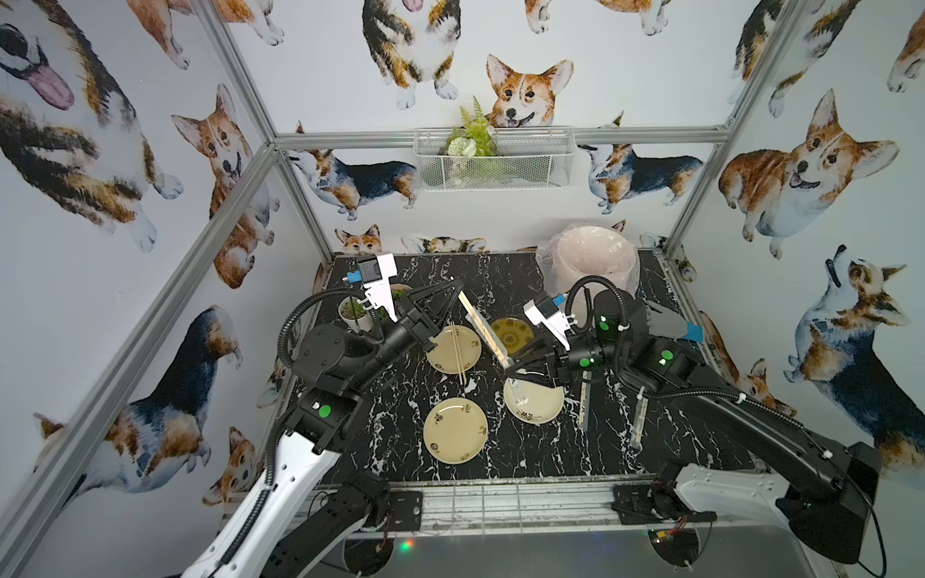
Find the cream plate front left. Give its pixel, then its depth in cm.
(454, 427), 85.7 cm
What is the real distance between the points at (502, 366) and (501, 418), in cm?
33.8
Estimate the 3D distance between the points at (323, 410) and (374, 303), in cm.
14.9
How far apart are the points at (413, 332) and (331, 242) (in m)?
0.91
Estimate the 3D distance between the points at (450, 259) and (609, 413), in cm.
68.4
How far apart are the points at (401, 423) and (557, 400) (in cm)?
38.7
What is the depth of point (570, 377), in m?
0.55
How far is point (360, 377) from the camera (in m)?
0.48
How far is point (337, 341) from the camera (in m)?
0.42
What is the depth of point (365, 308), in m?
0.49
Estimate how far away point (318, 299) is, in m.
0.41
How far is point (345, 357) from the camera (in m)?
0.41
